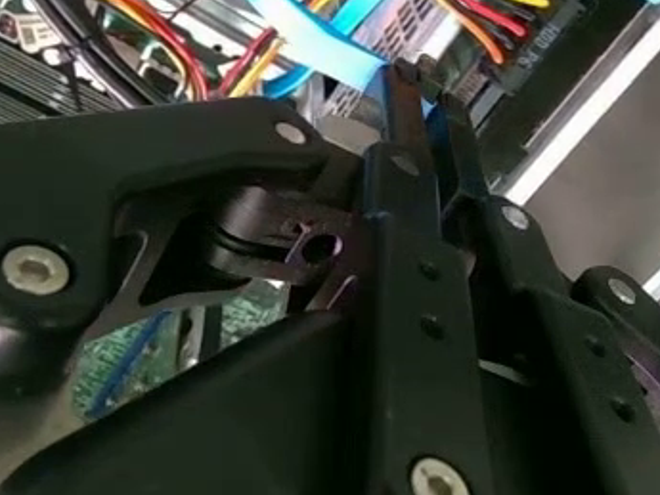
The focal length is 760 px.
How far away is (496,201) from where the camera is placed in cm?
12.8

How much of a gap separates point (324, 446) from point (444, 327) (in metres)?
0.020

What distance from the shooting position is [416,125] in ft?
0.446

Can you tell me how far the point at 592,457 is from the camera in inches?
3.05

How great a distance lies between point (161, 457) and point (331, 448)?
1.7cm

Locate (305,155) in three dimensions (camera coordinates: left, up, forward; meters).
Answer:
(0.004, 0.014, 0.111)

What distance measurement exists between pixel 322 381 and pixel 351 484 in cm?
1.5

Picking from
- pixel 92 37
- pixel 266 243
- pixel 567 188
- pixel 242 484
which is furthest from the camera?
pixel 567 188

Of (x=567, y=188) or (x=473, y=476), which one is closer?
(x=473, y=476)

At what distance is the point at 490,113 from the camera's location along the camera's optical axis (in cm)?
17.4

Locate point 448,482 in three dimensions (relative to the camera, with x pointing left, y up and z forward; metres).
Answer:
(-0.010, -0.020, 0.067)

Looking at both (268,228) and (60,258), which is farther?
(268,228)

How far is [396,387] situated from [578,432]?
0.88 inches

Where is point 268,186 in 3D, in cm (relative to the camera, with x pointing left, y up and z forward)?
(0.9, 0.9, 10.8)

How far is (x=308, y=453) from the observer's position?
0.073 m

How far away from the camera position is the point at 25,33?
0.282m

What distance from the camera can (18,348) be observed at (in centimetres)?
6.8

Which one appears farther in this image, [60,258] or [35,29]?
[35,29]

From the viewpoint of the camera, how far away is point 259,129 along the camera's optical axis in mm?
110

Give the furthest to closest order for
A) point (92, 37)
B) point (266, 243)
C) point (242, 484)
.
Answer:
1. point (92, 37)
2. point (266, 243)
3. point (242, 484)

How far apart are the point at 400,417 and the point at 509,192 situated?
125 mm

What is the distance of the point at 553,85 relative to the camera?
0.559 feet

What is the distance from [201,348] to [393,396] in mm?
257
